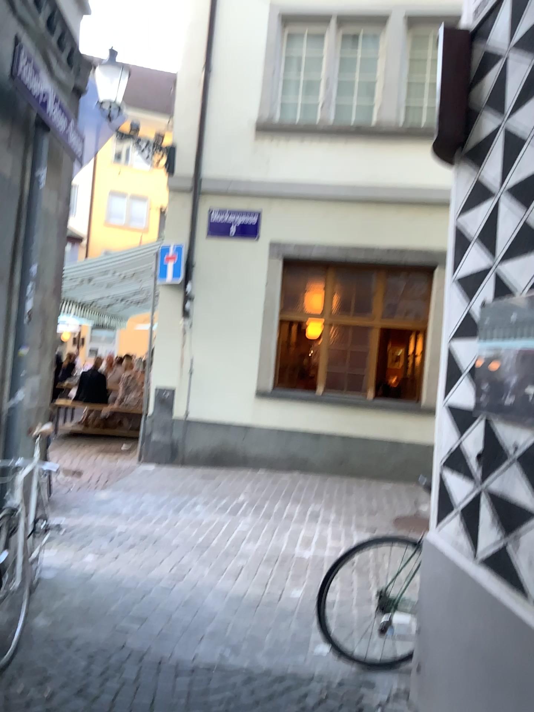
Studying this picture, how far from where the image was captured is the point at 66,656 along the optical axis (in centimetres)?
269

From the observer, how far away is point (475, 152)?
7.73 ft

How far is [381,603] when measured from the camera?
3.23 metres

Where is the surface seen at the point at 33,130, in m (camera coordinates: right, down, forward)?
(-1.29, -1.21, 3.30)

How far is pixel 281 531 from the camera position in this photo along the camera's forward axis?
4.97 meters

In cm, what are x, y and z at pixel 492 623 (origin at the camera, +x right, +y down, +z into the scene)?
(72, 87, 188)

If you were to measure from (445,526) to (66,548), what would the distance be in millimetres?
2897

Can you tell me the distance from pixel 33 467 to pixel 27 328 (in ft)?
2.81

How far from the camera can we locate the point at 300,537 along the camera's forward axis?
15.9 ft

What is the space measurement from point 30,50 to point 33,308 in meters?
1.34

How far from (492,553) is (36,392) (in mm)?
2633

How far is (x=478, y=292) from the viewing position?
7.29 ft

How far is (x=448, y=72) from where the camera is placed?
8.51 feet

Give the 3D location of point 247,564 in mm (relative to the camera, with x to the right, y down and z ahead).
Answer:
(-133, 1556, 4258)

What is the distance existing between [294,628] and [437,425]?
1518 millimetres

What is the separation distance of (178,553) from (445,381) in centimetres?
271

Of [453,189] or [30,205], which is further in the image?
[30,205]

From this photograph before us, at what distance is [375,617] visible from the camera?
3.36 m

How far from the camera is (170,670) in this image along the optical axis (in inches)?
105

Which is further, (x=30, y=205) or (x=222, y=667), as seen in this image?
(x=30, y=205)
